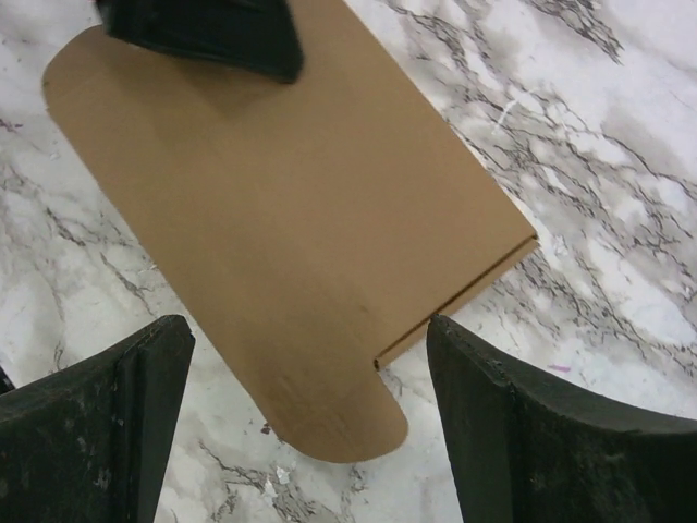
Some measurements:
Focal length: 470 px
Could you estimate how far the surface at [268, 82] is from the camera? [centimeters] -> Approximately 20.9 cm.
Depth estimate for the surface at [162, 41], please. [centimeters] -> Approximately 16.3 cm.
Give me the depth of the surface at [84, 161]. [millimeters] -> Approximately 198 mm.
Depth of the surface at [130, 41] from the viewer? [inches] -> Approximately 6.0 in.
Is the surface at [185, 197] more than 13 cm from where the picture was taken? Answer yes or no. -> Yes.
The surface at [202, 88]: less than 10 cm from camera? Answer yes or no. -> No.
